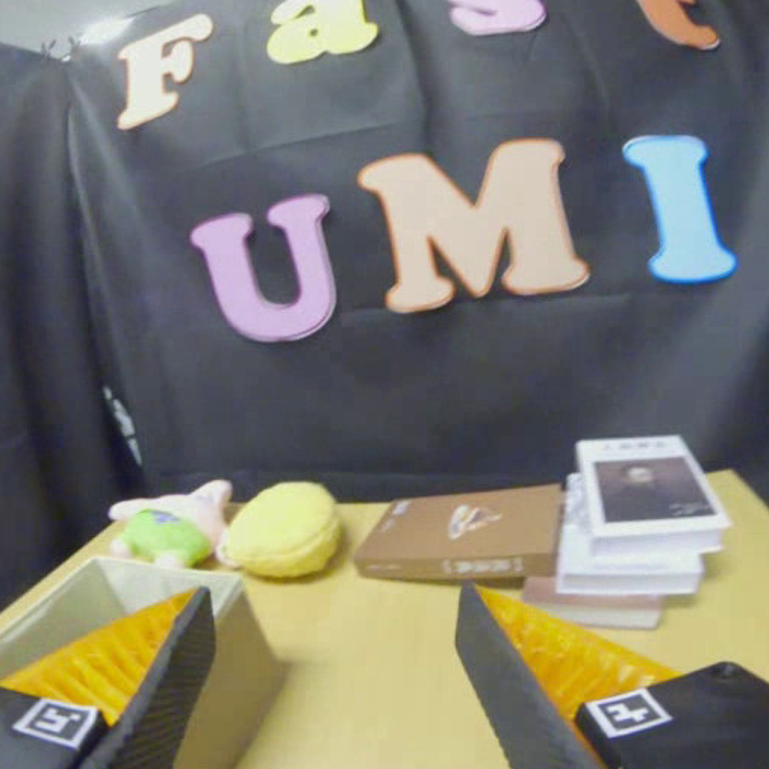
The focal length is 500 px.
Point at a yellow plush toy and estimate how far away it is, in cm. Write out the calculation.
Location: (286, 529)
Opposite edges: (227, 529), (341, 529)
Size in pixels = 341 − 227 = 114 px
Real size ≈ 16.0 cm
Distance = focal length × real size / size in pixels = 500 × 16.0 / 114 = 70.2 cm
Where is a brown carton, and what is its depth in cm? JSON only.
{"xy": [460, 536], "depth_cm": 62.2}
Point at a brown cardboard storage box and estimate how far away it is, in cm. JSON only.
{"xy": [111, 586], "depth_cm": 48.7}
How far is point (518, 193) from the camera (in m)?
0.75
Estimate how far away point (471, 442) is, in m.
0.95
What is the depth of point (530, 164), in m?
0.72
